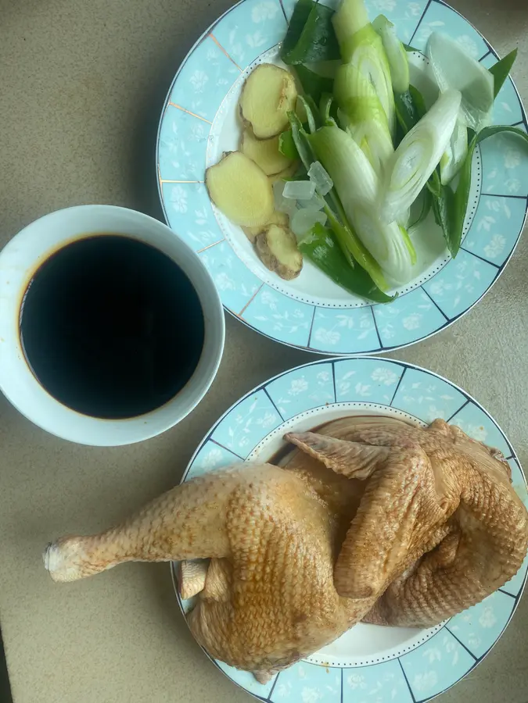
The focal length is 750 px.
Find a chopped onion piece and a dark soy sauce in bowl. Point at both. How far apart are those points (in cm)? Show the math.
Chopped onion piece: pixel (418, 155), depth ≈ 43.5 cm
Dark soy sauce in bowl: pixel (112, 326), depth ≈ 39.2 cm
Difference across the image ≈ 19.7 cm
Depth difference = 43.5 − 39.2 = 4.3 cm
Total distance = √(difference across the image² + depth difference²) = √(19.7² + 4.3²) = 20.2 cm
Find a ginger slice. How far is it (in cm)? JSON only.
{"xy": [267, 100], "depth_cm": 43.4}
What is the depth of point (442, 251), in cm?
45.7
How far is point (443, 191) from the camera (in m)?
0.450
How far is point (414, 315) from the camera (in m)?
0.453
